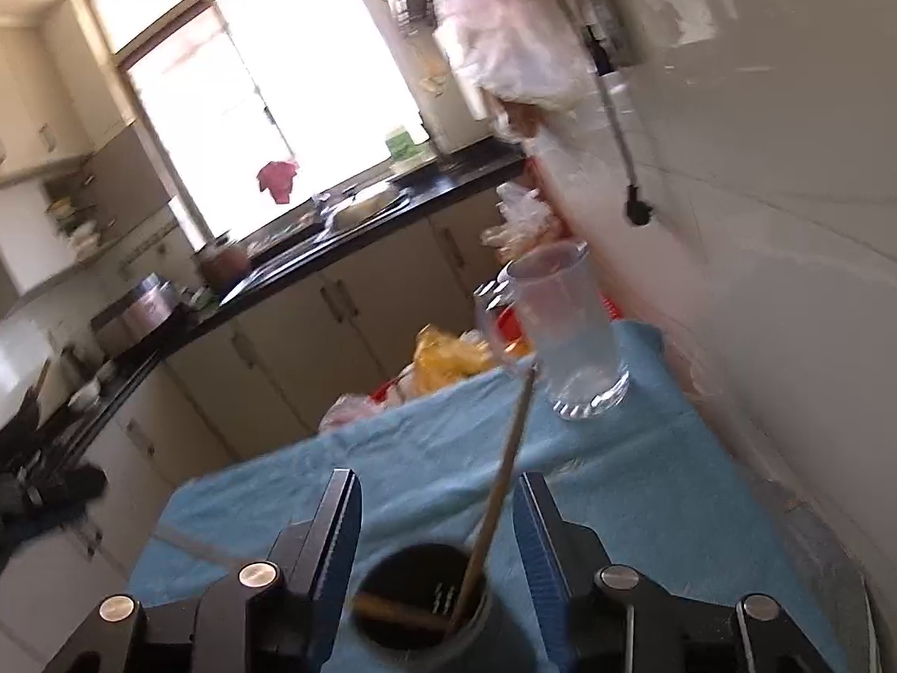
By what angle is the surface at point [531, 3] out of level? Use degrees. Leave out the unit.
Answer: 89
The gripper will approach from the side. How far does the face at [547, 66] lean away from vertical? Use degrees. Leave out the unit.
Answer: 21
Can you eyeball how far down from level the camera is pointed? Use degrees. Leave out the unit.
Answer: 24
